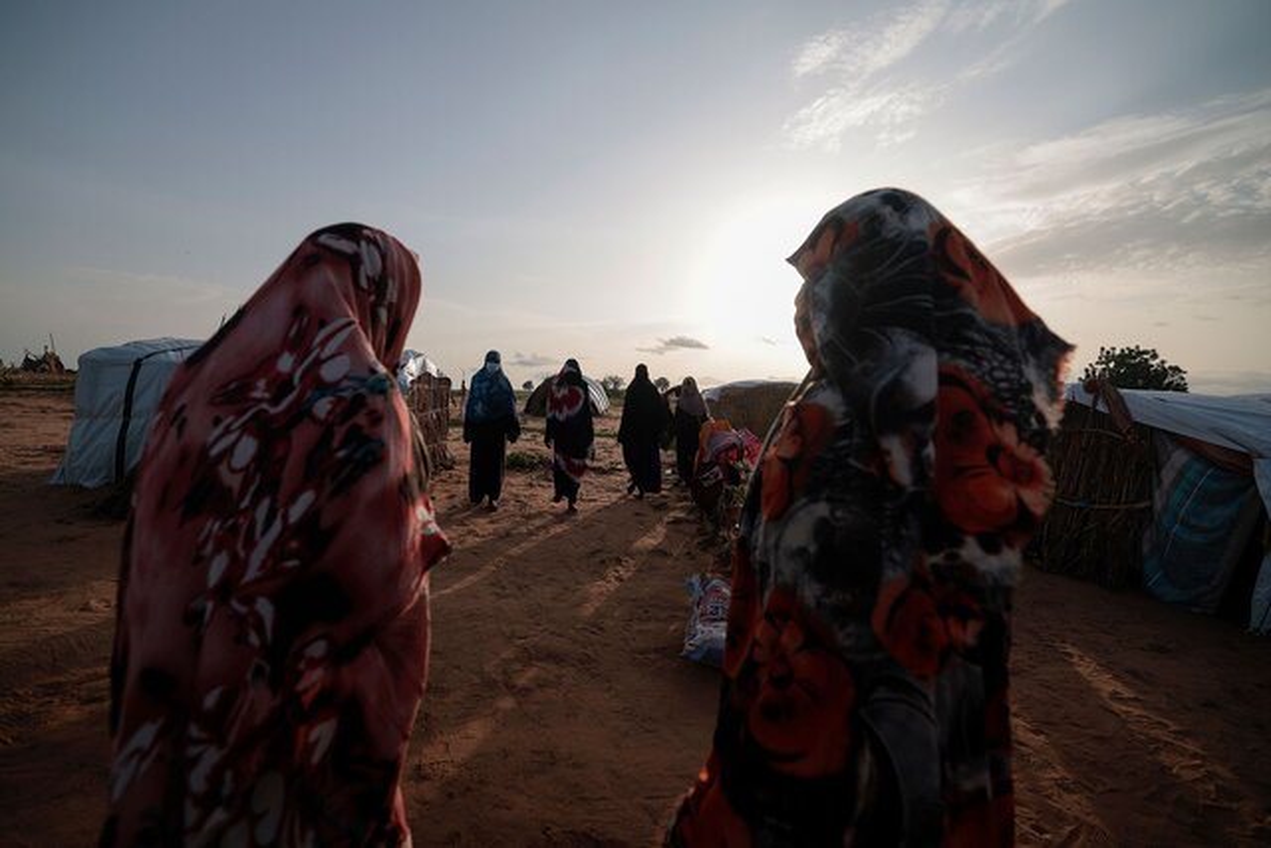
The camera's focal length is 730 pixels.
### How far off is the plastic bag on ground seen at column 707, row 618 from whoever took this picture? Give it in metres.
4.004

